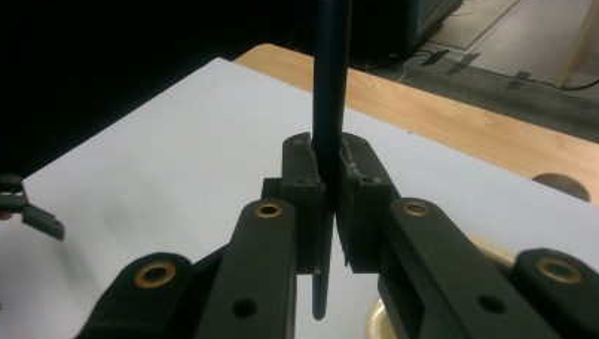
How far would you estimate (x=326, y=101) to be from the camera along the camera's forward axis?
0.304ft

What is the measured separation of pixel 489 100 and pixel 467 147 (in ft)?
4.136

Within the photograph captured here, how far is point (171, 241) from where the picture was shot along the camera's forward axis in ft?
1.129

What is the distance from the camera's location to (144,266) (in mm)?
60

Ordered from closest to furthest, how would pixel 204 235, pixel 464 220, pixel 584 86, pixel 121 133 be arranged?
pixel 464 220 < pixel 204 235 < pixel 121 133 < pixel 584 86

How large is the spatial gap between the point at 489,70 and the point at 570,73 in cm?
30.8

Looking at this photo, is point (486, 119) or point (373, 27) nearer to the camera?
point (486, 119)

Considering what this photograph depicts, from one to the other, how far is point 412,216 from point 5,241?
1.692 feet

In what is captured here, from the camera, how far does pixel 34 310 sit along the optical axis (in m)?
0.323

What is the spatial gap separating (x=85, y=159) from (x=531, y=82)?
1716mm

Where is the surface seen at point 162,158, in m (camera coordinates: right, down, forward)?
(-0.188, -0.015, 0.444)

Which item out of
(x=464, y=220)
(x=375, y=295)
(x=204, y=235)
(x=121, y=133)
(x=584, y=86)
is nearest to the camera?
(x=375, y=295)

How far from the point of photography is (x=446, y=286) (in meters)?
0.053

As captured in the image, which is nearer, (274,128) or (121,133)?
(274,128)

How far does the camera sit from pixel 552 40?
161.5 centimetres

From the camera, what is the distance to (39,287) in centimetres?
34.0

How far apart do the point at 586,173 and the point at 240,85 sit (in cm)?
46.0

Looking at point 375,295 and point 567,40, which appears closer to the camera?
point 375,295

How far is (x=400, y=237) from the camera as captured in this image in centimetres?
6.9

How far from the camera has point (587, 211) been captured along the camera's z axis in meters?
0.277

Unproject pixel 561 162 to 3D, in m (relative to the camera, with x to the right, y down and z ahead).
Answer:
(0.278, -0.007, 0.341)

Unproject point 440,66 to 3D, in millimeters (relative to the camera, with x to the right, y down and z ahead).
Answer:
(727, -532, 1658)

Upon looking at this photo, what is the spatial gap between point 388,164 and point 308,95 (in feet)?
0.574
